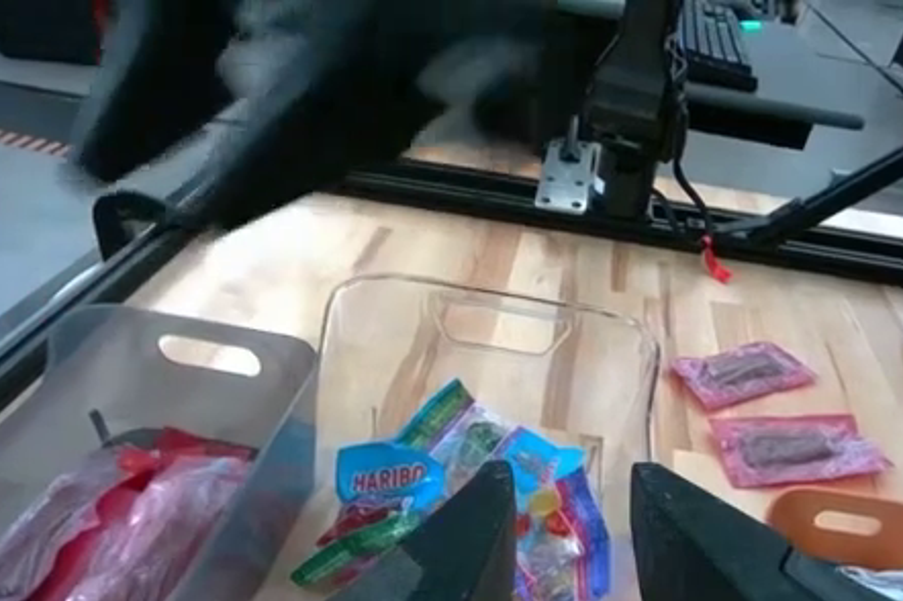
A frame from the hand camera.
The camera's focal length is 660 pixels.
Along the gripper's pointing direction, the red candy packet at (783,450) lies ahead of the fingertips by 291 millimetres.
In the photo, the red candy packet at (783,450) is found to the right of the gripper.
